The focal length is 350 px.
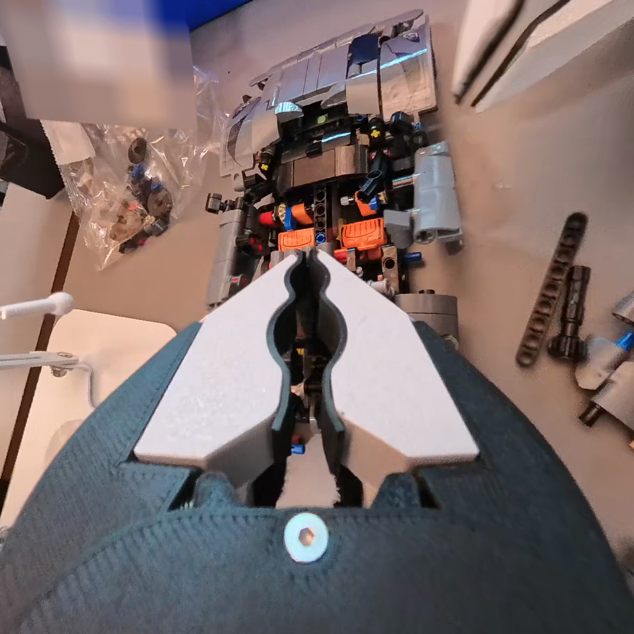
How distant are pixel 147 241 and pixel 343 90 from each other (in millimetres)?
203

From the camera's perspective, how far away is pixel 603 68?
16.5cm

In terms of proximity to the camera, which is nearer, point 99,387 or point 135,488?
point 135,488

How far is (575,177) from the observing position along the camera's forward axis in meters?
0.164

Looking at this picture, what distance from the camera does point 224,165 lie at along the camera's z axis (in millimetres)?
207

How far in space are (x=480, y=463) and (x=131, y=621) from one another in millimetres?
56

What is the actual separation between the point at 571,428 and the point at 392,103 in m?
0.167

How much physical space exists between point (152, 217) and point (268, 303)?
0.748ft

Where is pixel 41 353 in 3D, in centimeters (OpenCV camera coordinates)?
(-20.5, 2.5, 26.1)

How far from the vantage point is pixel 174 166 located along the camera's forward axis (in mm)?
281

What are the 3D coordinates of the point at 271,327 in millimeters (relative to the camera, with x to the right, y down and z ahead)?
(-12, 2, 94)

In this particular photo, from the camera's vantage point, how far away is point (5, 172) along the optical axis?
32.1cm

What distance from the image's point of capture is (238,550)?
50 millimetres

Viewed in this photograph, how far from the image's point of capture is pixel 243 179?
0.198m

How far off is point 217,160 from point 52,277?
0.214 metres

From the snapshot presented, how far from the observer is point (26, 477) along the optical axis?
299 millimetres

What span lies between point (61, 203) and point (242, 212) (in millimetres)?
289

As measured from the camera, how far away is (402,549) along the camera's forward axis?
0.051 m

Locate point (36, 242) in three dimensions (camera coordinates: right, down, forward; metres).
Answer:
(-0.302, -0.083, 0.367)
